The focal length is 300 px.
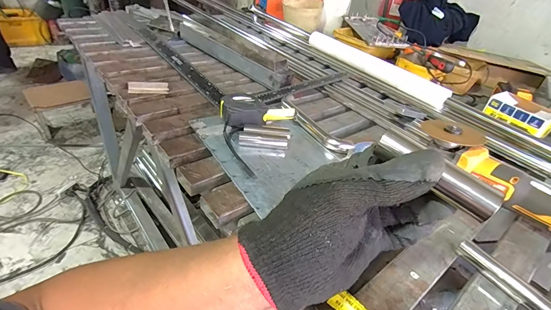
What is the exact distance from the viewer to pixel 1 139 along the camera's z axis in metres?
1.728

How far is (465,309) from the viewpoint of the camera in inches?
13.24

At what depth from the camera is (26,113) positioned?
2025 mm

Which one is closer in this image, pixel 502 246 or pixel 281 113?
pixel 502 246

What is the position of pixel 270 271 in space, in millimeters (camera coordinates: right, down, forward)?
(-4, 80, 205)

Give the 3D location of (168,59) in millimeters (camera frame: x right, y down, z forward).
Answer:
(-288, -257, 800)

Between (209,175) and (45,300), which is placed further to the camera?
(209,175)

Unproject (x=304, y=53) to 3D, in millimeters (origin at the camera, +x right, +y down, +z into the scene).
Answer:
(103, -356, 1036)

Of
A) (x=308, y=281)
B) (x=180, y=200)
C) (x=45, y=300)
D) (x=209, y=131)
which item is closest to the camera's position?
(x=308, y=281)

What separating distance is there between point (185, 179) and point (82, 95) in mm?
1723

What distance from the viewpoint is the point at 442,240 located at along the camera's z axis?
0.418m

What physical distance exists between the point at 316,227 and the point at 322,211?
0.011m

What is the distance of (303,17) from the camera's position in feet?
3.640

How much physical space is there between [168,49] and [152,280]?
2.462 feet

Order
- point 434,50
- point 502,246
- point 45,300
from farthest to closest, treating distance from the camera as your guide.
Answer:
point 434,50 → point 502,246 → point 45,300

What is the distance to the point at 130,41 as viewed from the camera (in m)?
0.860

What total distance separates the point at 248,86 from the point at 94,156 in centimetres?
141.5

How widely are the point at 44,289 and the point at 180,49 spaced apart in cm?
76.0

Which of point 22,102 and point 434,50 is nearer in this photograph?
point 434,50

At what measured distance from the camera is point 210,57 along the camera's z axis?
35.24 inches

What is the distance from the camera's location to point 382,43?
34.85 inches

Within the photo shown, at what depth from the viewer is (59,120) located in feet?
6.517

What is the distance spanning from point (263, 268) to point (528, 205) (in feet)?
1.461
